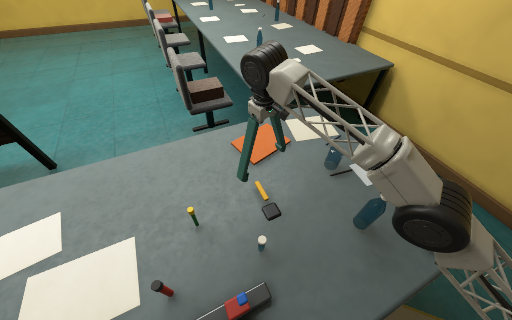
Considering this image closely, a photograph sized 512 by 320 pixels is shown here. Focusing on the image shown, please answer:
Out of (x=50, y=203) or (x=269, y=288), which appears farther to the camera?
(x=50, y=203)

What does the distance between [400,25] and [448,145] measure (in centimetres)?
127.5

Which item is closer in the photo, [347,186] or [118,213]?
[118,213]

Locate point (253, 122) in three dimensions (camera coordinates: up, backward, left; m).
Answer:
(0.112, -0.597, 0.007)

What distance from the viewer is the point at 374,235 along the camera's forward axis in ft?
2.875

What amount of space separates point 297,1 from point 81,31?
479.5 centimetres

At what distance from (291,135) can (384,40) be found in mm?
1838

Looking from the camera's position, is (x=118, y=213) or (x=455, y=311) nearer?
(x=118, y=213)

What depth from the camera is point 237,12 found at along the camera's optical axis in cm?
323.1

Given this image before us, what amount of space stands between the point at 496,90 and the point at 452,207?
1.982 metres

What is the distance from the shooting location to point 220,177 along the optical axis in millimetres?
1058

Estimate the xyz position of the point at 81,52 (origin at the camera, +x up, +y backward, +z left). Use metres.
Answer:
(2.015, -3.747, 3.271)

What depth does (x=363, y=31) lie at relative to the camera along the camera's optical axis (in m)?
2.338

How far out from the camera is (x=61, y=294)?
70.1cm

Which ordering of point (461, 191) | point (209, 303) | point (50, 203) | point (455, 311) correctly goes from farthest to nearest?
point (455, 311), point (50, 203), point (209, 303), point (461, 191)

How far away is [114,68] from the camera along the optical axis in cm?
336.5

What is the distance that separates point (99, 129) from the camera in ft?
7.701

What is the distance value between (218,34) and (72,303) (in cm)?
277.1

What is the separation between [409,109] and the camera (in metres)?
2.156

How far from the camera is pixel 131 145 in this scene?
7.188 feet

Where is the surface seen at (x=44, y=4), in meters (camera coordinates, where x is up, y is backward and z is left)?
(3.150, -4.049, 4.285)

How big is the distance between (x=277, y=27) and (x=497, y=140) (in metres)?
2.620

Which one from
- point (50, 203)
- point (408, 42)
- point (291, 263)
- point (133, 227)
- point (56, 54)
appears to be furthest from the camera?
point (56, 54)
